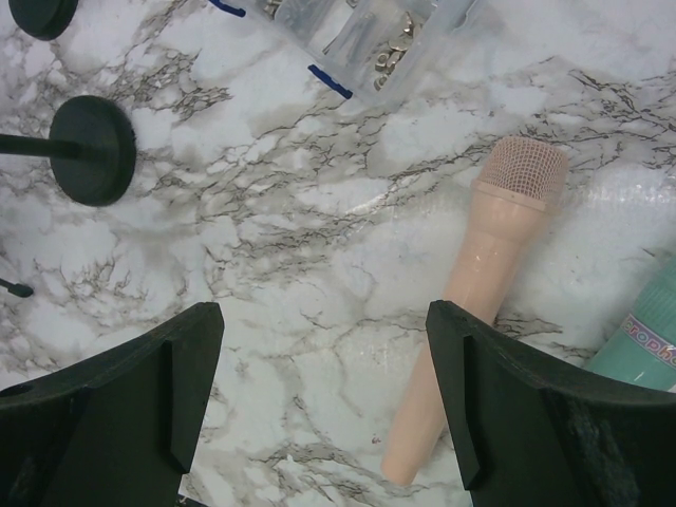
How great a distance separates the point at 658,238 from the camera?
22.9 centimetres

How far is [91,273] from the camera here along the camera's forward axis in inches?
17.61

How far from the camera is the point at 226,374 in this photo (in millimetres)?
371

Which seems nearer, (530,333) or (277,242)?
(530,333)

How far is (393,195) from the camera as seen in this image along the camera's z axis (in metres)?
0.295

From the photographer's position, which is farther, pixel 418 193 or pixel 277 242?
pixel 277 242

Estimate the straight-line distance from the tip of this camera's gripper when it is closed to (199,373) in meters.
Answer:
0.047

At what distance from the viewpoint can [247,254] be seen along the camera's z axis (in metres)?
0.353

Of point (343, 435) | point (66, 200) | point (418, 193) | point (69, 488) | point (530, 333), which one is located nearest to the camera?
point (69, 488)

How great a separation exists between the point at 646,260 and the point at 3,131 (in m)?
0.671

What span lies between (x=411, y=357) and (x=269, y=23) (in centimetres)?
28.4

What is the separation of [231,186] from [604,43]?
28.1 cm

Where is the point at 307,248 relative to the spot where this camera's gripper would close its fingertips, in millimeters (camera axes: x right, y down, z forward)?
(-20, -25, 178)

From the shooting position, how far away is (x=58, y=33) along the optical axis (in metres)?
0.448

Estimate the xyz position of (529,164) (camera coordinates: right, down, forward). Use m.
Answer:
(0.099, -0.048, 0.216)

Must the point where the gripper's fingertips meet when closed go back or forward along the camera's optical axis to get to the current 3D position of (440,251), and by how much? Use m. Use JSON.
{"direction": "forward", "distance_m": 0.133}

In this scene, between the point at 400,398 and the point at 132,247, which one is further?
the point at 132,247

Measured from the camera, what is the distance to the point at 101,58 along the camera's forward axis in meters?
0.422

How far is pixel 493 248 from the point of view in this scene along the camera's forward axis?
0.755ft

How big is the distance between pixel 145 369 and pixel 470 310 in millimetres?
193

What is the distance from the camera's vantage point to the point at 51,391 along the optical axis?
71 mm

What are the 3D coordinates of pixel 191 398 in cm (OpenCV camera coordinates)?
(-4.2, 4.0, 11.7)

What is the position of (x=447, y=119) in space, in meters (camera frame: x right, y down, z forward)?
(0.071, -0.091, 0.276)

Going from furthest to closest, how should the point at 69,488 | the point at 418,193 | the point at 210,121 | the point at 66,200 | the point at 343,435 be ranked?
the point at 66,200, the point at 210,121, the point at 343,435, the point at 418,193, the point at 69,488

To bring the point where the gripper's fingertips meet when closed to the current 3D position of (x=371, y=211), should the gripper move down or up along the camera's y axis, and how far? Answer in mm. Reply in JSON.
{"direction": "up", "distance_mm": 52}

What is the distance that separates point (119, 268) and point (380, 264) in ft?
0.939

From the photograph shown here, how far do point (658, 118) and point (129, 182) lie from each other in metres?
0.429
